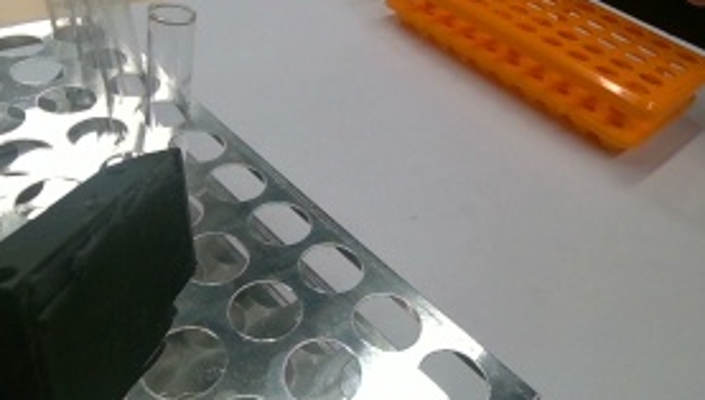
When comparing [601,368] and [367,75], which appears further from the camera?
[367,75]

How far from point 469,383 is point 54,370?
10.5 cm

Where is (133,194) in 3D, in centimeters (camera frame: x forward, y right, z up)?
(7.8, -3.0, 0.1)

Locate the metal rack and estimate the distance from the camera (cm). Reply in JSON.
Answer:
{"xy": [286, 299], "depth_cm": 15.4}

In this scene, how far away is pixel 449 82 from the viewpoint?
401mm

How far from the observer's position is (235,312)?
149 mm

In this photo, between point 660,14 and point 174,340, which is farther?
point 660,14

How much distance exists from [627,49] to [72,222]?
1.314 ft

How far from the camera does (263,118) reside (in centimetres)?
33.9

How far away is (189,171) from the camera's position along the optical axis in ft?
0.611

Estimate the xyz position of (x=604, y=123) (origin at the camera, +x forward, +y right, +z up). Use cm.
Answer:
(34.9, 16.7, 5.0)

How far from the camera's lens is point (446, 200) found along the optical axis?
305mm

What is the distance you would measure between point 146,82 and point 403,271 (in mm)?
138

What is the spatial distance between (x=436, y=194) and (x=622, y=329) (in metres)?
0.115

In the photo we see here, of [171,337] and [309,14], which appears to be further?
[309,14]

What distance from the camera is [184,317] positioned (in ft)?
0.478

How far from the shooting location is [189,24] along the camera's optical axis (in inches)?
7.21

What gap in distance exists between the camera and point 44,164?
0.590 ft
